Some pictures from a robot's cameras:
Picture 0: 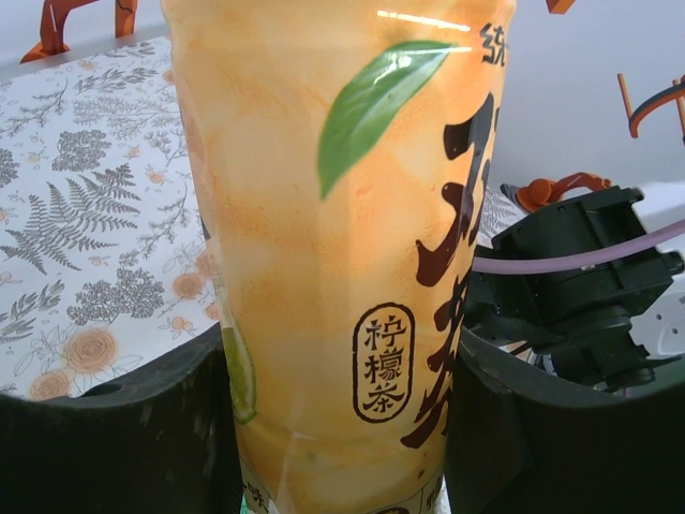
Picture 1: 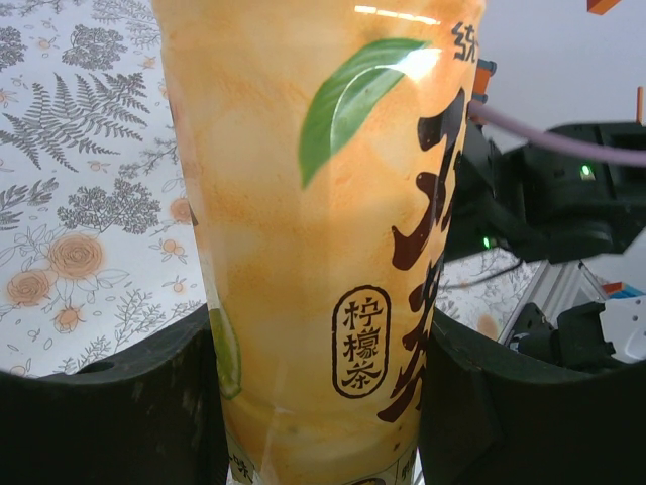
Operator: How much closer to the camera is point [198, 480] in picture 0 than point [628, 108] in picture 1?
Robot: 51 centimetres
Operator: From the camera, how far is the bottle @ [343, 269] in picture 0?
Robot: about 7 centimetres
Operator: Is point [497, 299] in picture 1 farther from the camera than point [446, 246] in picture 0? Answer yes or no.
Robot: yes
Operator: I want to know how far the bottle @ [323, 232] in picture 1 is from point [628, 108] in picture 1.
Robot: about 74 centimetres
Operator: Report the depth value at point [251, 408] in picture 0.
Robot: about 9 centimetres
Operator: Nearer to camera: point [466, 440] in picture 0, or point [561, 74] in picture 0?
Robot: point [466, 440] in picture 0
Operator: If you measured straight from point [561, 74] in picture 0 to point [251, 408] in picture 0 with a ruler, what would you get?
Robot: about 74 centimetres
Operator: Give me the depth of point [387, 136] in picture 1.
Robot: about 6 centimetres
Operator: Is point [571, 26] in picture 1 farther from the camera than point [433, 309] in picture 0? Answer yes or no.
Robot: yes
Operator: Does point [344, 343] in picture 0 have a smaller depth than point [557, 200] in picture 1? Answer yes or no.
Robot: yes
